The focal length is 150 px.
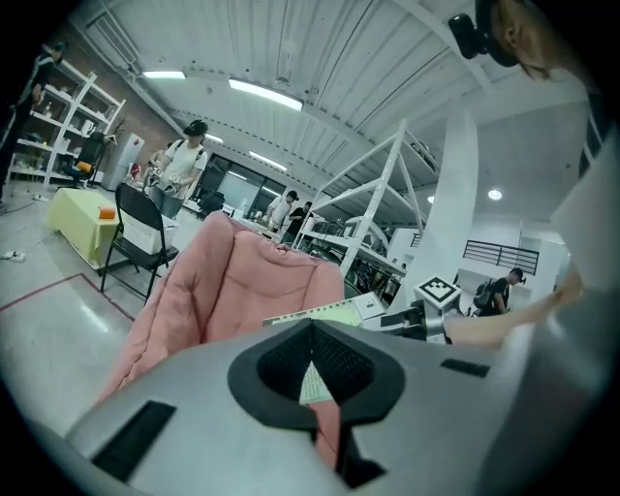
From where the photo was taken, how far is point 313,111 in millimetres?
1894

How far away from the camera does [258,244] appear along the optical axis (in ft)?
1.885

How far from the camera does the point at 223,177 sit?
15.662 ft

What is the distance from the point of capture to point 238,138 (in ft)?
11.452

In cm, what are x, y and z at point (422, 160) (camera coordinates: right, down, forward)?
(90.6, -70.9, 90.0)

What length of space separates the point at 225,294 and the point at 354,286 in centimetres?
86.8

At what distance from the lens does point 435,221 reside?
82.6 centimetres

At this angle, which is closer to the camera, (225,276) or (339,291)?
(225,276)

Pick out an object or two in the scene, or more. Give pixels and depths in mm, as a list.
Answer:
- chair (242, 282): 529 mm
- book (335, 311): 286 mm

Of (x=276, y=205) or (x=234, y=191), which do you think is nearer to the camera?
(x=276, y=205)

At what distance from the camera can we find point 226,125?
10.706ft

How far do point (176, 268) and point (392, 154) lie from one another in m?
1.228

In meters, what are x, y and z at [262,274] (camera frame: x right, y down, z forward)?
(-0.191, 0.105, 0.566)

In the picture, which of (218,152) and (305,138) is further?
(218,152)

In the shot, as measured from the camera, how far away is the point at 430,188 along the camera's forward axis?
1137 mm

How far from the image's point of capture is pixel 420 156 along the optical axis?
889 millimetres

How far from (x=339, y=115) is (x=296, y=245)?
94.61 inches

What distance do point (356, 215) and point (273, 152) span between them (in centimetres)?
356.3
